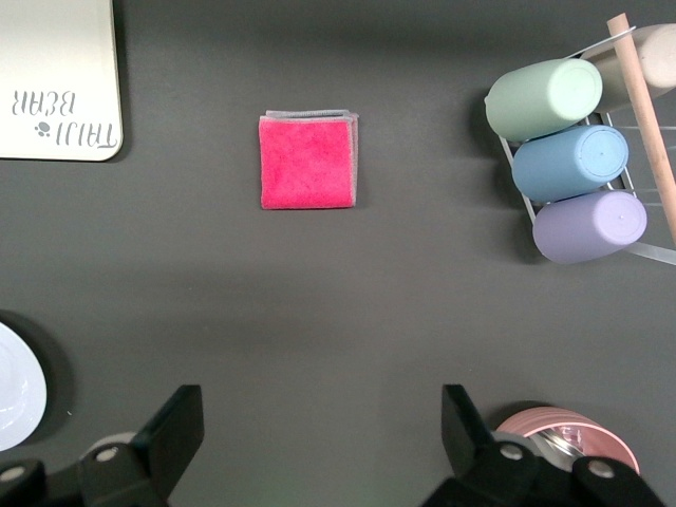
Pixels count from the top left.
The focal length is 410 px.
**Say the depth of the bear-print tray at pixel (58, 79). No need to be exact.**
The camera is 51 centimeters from the bear-print tray at pixel (58, 79).

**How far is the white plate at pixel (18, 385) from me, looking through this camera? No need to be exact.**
59 centimeters.

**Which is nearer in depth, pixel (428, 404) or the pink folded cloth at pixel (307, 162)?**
Pretty sure it's the pink folded cloth at pixel (307, 162).

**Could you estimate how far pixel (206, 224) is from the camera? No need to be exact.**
Somewhere near 54 centimeters.

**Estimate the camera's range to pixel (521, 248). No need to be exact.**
Maybe 54 centimeters.

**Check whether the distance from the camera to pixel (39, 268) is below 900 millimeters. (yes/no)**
yes

